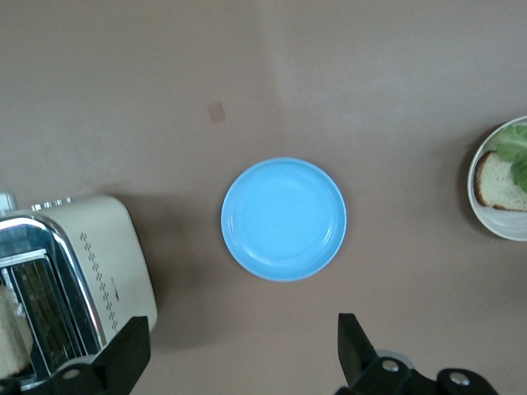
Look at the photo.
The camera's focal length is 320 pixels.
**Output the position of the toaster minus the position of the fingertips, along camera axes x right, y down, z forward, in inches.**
(-8.1, 0.8, 7.6)

